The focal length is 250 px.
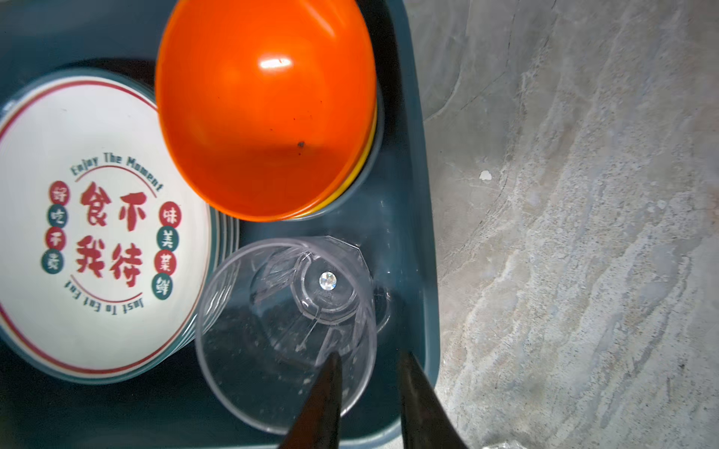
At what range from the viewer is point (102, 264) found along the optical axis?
190mm

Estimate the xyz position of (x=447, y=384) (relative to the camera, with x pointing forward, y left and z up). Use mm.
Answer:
(199, -61, -121)

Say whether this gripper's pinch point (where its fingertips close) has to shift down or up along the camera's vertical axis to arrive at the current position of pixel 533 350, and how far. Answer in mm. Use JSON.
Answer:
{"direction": "down", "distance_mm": 42}

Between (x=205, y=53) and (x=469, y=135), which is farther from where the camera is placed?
(x=469, y=135)

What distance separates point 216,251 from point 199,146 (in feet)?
0.205

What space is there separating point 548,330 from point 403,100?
18.9 centimetres

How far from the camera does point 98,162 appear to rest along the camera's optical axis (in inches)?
7.36

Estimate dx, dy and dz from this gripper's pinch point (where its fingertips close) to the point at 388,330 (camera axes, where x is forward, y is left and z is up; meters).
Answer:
(0.096, -0.015, -0.027)

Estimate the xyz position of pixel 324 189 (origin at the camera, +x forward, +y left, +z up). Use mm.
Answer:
(115, 21, 14)

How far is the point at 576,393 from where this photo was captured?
190mm

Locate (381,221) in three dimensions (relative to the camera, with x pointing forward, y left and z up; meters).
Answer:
(0.194, -0.009, 0.000)

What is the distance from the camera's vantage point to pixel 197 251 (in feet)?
0.566

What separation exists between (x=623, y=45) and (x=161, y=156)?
0.335 meters

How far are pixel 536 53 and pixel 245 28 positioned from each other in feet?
0.633

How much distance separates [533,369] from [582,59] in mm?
217

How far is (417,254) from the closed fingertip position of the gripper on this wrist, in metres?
0.055

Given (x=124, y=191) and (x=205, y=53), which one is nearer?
(x=205, y=53)

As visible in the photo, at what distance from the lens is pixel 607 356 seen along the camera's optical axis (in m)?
0.187

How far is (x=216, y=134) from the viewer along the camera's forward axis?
0.140 meters

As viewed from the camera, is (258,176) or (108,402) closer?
(258,176)

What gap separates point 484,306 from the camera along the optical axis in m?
0.194

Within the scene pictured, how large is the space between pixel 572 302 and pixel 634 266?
0.049 metres

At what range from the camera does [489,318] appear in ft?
0.636

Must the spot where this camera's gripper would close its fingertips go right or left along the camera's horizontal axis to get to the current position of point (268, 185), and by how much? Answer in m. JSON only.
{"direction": "left", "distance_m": 0.056}

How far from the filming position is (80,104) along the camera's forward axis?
0.578 feet
